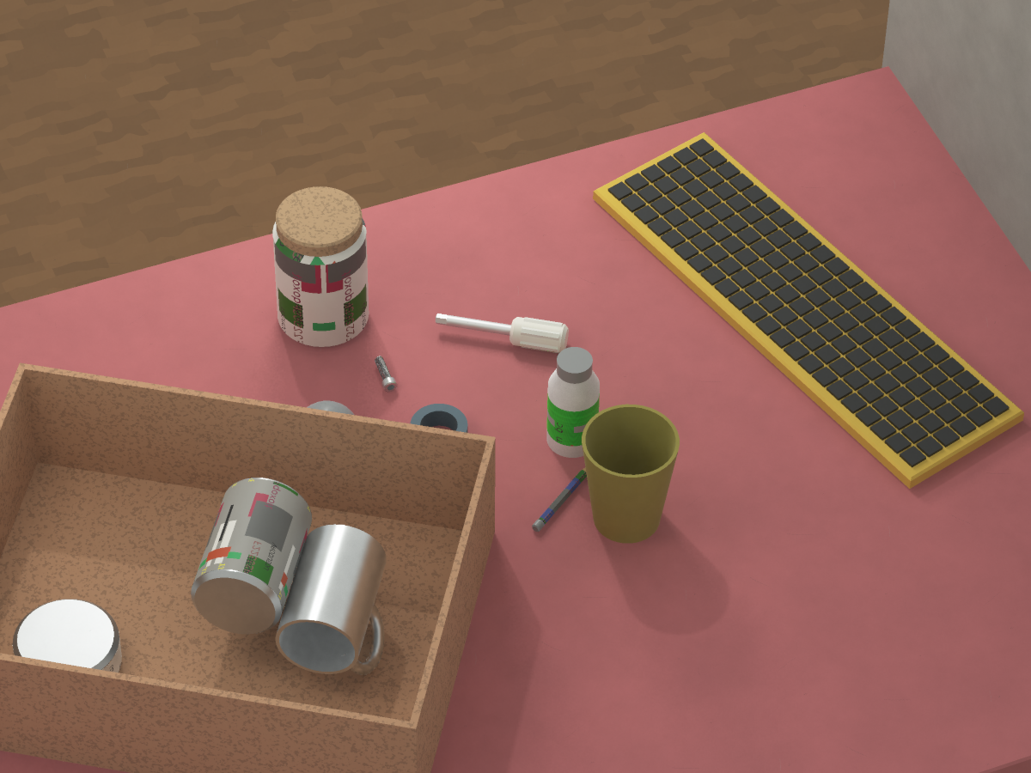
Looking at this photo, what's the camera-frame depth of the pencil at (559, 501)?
~2.95 metres
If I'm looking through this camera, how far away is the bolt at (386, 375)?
~3.05 metres
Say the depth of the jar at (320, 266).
~3.00 metres
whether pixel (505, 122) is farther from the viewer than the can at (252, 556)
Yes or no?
yes
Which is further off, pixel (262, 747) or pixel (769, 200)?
pixel (769, 200)
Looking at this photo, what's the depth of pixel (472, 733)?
~2.80 metres
